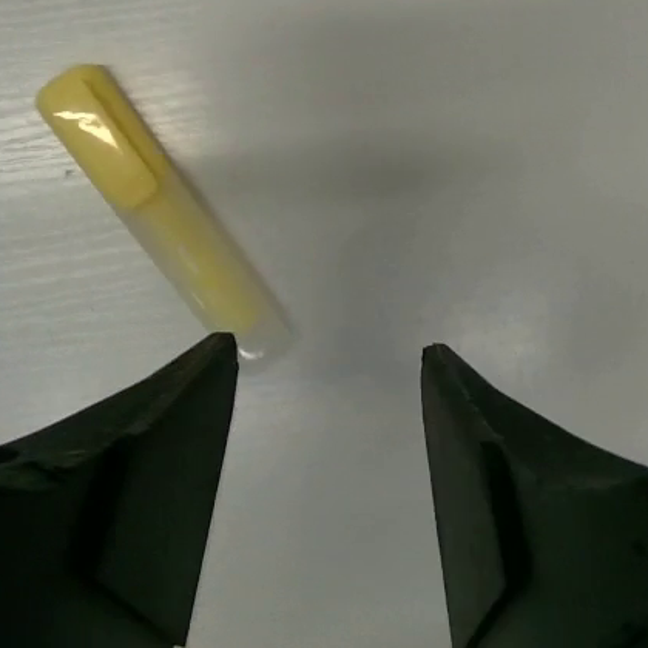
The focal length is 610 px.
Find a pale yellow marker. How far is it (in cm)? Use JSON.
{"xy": [84, 107], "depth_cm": 18.1}
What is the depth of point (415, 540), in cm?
26.4
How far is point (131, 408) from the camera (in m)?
0.10
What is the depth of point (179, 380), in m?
0.11
